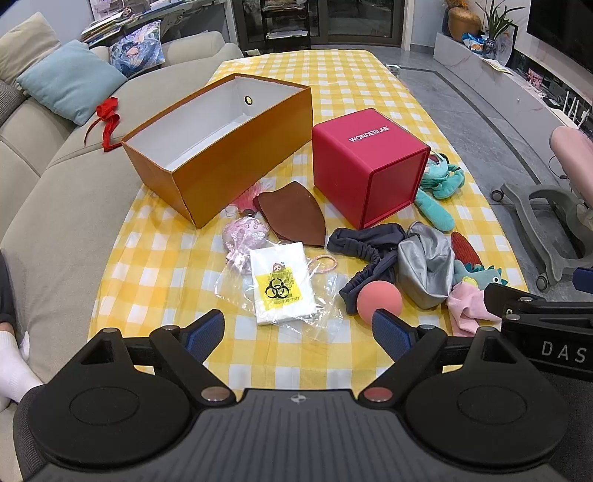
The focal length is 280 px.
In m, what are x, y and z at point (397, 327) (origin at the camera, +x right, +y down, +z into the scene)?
(0.043, 0.035, 0.110)

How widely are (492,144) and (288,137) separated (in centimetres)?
129.6

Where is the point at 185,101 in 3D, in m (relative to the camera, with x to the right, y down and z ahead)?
(-0.216, -0.282, 0.451)

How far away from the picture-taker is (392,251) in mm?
334

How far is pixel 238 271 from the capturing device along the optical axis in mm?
352

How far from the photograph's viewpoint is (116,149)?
1.887ft

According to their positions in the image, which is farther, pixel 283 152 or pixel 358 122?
pixel 283 152

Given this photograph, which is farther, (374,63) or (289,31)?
(289,31)

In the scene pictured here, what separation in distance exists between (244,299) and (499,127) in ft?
5.79

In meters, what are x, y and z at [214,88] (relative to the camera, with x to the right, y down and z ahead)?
(-0.171, -0.325, 0.486)

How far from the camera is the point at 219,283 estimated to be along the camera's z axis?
34.1cm

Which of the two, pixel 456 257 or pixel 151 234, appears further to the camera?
pixel 151 234

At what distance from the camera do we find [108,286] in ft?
1.08

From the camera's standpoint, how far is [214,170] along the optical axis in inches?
14.12

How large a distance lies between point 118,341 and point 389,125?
37.4 cm

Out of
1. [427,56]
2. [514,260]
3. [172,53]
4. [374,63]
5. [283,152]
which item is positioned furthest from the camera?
[427,56]

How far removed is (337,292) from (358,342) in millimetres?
64

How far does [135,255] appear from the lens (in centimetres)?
37.2

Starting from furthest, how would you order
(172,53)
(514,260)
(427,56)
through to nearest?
(427,56) > (172,53) > (514,260)

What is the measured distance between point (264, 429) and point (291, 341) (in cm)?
25.7

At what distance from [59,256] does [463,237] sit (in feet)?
2.33

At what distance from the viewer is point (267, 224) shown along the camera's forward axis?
0.39 m

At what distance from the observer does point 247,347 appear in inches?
11.48
